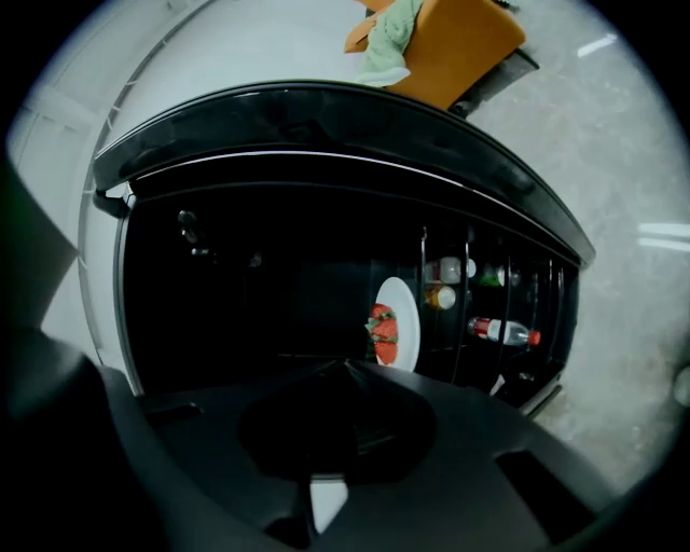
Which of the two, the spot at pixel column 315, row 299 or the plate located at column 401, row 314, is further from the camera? spot at pixel column 315, row 299
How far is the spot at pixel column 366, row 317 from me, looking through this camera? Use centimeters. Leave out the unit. 40.9
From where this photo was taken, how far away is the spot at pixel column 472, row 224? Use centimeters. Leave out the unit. 16.1
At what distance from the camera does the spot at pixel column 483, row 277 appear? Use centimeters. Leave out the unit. 35.8
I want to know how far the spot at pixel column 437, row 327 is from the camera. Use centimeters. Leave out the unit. 44.4
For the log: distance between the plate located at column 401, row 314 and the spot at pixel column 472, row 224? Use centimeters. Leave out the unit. 14.4
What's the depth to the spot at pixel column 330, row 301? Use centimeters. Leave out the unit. 40.3
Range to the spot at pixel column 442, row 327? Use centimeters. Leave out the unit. 44.5
